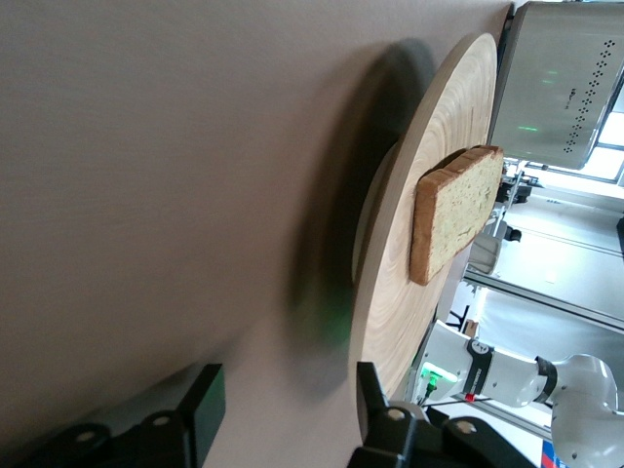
Compute the depth of pixel (96, 39) in camera coordinates. Report lengths in centimetres. Roughly is fine.
Somewhere near 9 centimeters.
Compute the depth of the bread at (453, 210) in camera coordinates. Report lengths in centimetres. Roughly is fine.
Somewhere near 27 centimeters.
Compute the depth of the toaster at (556, 84) in camera coordinates. Report lengths in centimetres. Roughly is fine.
Somewhere near 58 centimeters.
Compute the depth of pixel (362, 300) in camera coordinates. Report lengths in centimetres. Roughly is fine.
Somewhere near 19 centimeters.
Compute the depth of the plate at (405, 303) in camera coordinates. Report lengths in centimetres. Roughly is fine.
Somewhere near 31 centimeters.
